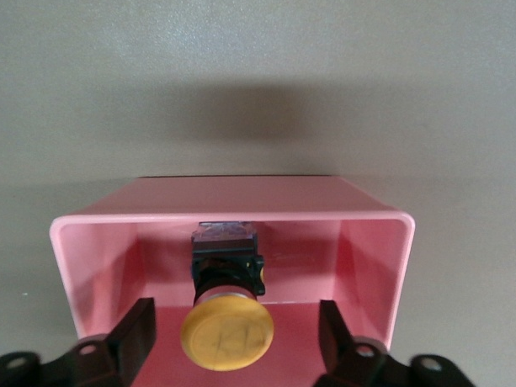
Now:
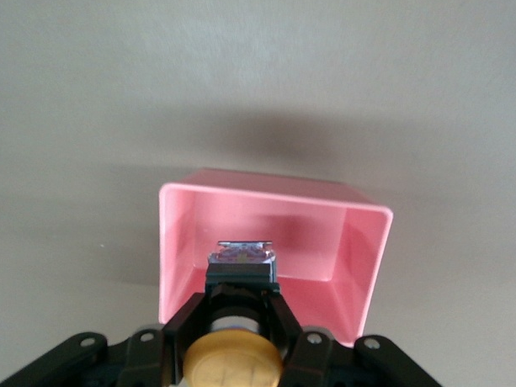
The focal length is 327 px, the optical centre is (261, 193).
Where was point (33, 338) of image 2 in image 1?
out of view
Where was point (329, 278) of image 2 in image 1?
[330, 298]
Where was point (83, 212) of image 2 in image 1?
out of view
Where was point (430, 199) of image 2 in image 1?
[453, 181]
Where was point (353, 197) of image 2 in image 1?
[352, 196]
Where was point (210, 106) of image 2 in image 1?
[135, 89]
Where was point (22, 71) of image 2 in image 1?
out of view
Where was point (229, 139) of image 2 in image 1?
[169, 132]
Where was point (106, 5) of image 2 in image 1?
out of view
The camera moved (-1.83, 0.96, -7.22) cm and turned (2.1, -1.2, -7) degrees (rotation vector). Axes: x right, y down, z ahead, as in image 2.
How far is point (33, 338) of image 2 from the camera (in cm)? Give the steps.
Match in image 1: out of view, so can't triangulate
Depth ≈ 32.1 cm
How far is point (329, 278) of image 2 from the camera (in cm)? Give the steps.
Match in image 1: (330, 298)
Lens distortion: small
Corrected for the turn = (330, 298) rotated by (-2.1, 1.2, 7) degrees = (324, 320)
Disparity in y = 320 − 278 = 42 px
Pixels from centre = 320 − 193 = 127 px
Depth = (focal length × move down − pixels from centre × move ahead) / disparity = (327 × 0.96 − 127 × (-7.22)) / 42 = (313.92 − (-916.94)) / 42 = 1230.86 / 42 = 29.3 cm
